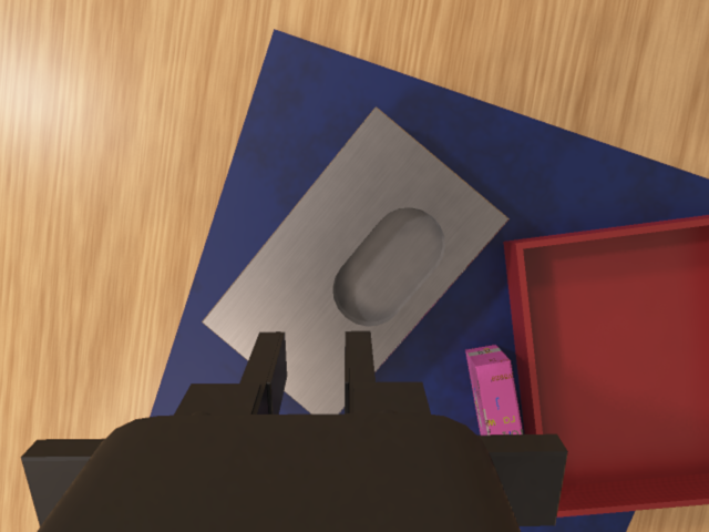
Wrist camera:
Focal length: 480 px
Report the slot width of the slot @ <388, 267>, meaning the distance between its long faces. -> around 3.0 cm
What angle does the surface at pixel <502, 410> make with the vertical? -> around 90°
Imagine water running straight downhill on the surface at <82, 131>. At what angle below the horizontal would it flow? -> around 0°
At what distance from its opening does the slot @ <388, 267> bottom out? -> around 0.9 cm
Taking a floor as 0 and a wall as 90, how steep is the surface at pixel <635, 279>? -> around 0°
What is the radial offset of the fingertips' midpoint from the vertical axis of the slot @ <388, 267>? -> around 3.0 cm
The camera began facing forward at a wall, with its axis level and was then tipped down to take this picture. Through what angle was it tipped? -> around 84°
